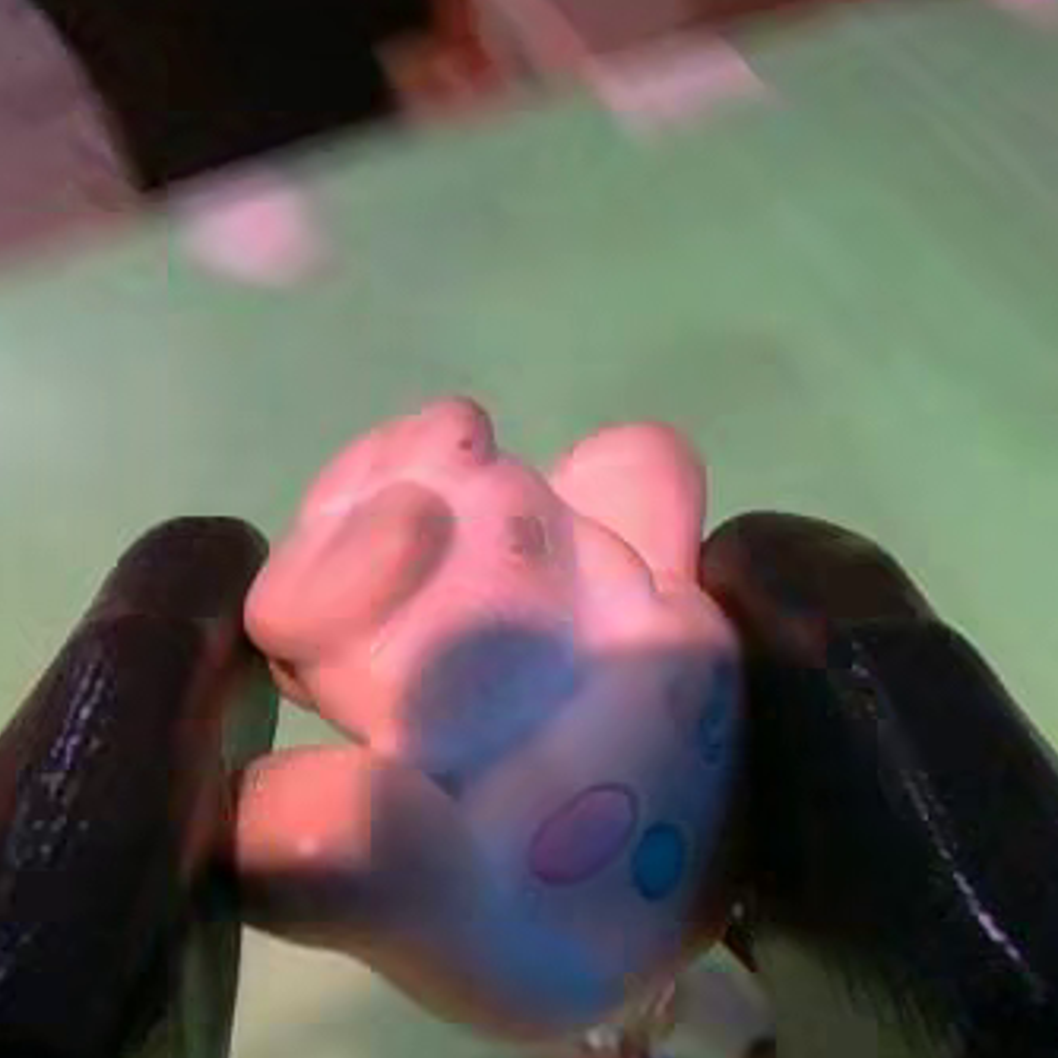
the pink bunny charm depth (from camera) (cm) = 7
